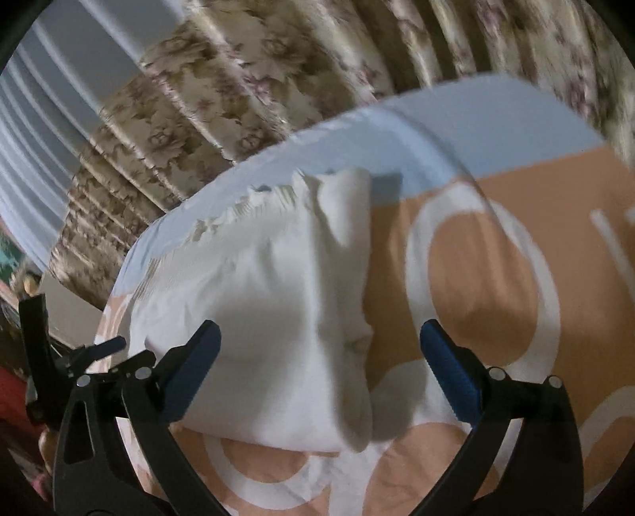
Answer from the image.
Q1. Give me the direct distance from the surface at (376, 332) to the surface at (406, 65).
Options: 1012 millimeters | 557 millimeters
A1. 557 millimeters

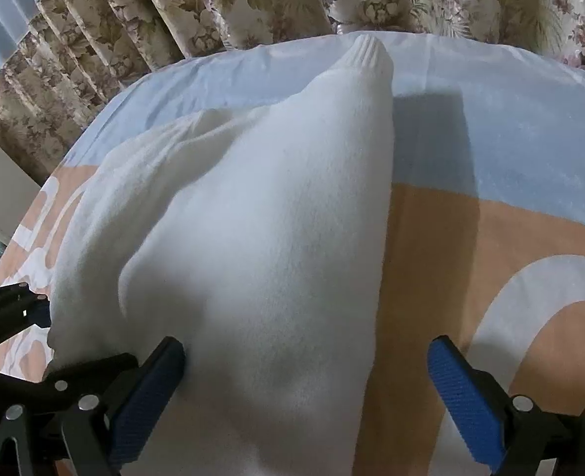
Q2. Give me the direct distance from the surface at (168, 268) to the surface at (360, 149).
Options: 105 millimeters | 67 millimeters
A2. 105 millimeters

